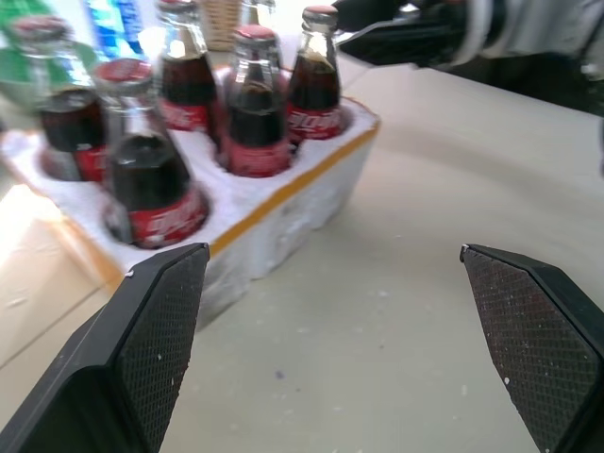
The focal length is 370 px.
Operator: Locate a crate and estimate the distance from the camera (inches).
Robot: column 282, row 203, 10.5 inches
